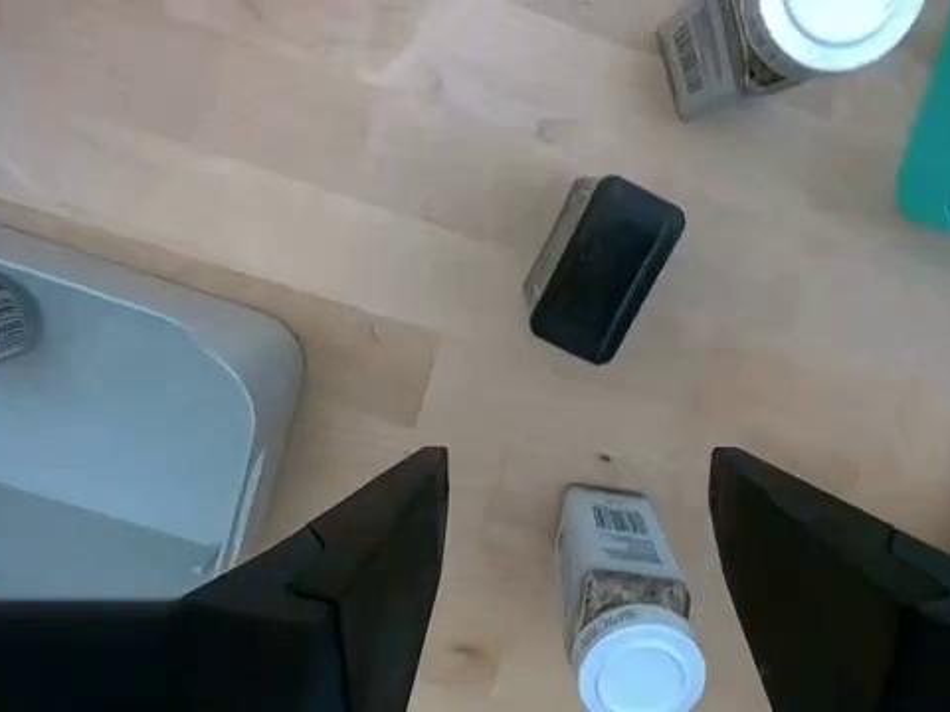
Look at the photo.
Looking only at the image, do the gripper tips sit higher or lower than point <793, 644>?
higher
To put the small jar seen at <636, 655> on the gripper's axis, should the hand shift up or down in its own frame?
down
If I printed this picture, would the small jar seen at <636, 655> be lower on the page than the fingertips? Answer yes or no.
yes
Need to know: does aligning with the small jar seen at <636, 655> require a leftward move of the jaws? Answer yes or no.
no
